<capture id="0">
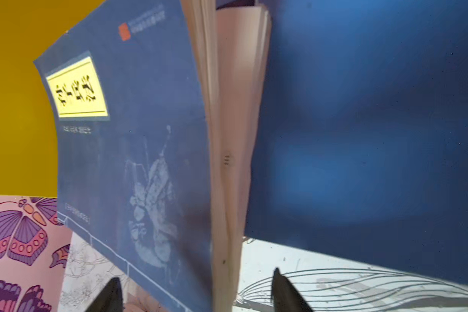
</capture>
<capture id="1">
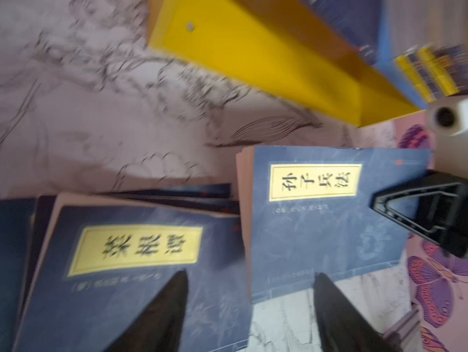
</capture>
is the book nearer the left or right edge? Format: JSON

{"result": "right"}

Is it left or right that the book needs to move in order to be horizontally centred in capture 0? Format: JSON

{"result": "right"}

